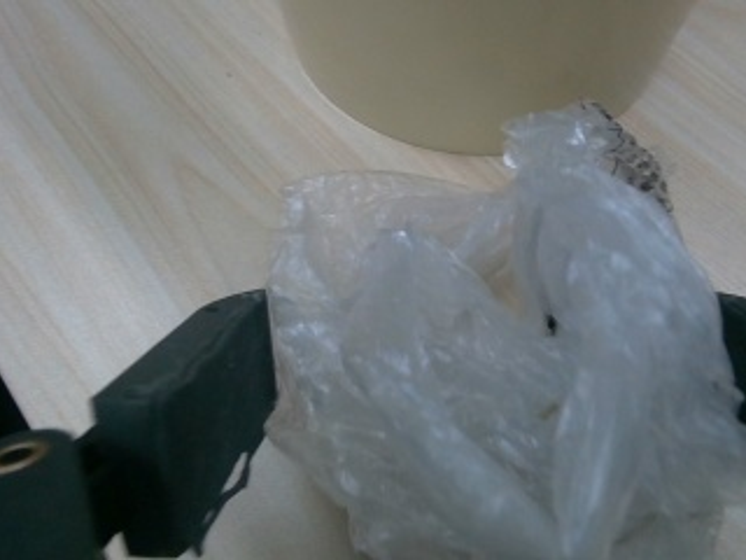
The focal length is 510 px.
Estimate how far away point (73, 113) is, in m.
0.15
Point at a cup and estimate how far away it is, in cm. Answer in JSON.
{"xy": [432, 66], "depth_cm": 12.9}
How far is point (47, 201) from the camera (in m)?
0.14
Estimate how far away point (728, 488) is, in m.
0.08
